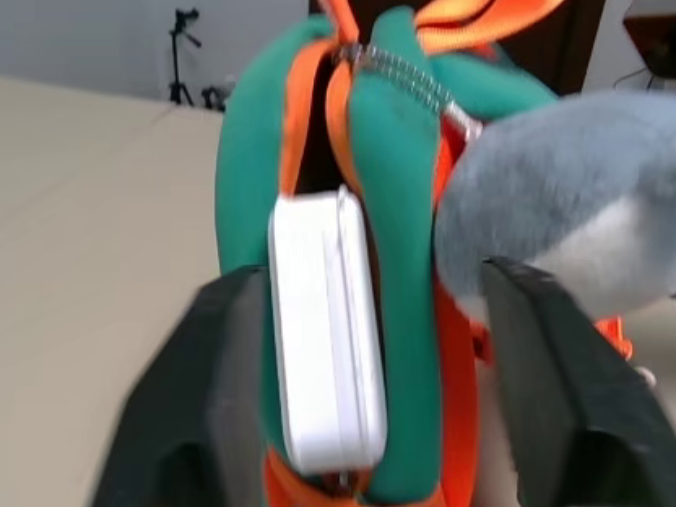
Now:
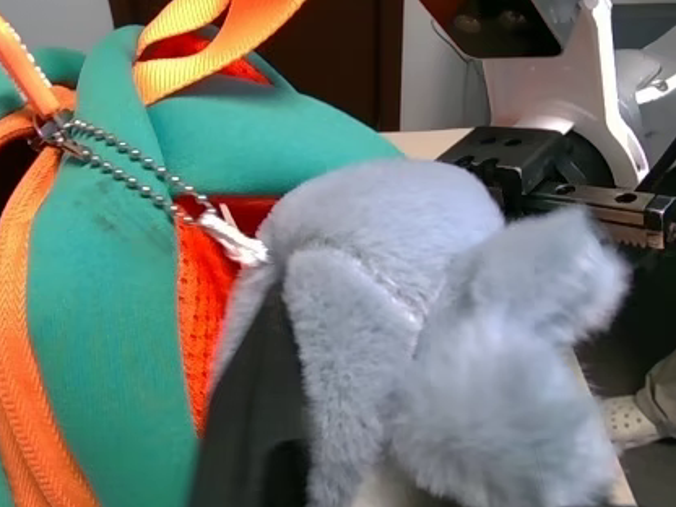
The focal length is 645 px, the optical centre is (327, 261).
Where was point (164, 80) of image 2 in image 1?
[437, 42]
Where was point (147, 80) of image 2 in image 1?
[424, 39]
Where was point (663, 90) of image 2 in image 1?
out of view
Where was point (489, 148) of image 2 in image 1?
hidden
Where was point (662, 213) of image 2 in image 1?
out of view
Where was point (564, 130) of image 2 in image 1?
out of view
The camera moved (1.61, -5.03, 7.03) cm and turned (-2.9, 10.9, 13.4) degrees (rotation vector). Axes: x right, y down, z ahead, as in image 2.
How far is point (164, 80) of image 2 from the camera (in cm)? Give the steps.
Same point in image 1: (437, 42)
Lens distortion: small
With the camera's turn undone = (437, 42) rotated by (2.9, -10.9, -13.4) degrees = (257, 1)
Parallax in x = 257 − 164 = 93 px
Pixels from centre = 257 − 327 = -70 px
Depth = (focal length × move right − pixels from centre × move ahead) ÷ parallax = (645 × 1.61 − (-70) × 7.03) ÷ 93 = (1038.45 − (-492.1)) ÷ 93 = 1530.55 ÷ 93 = 16.5 cm
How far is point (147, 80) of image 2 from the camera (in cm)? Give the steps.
Same point in image 1: (424, 39)
Lens distortion: small
With the camera's turn undone = (424, 39) rotated by (2.9, -10.9, -13.4) degrees = (244, 0)
Parallax in x = 244 − 147 = 97 px
Pixels from centre = 244 − 327 = -83 px
Depth = (focal length × move right − pixels from centre × move ahead) ÷ parallax = (645 × 1.61 − (-83) × 7.03) ÷ 97 = (1038.45 − (-583.49)) ÷ 97 = 1621.94 ÷ 97 = 16.7 cm
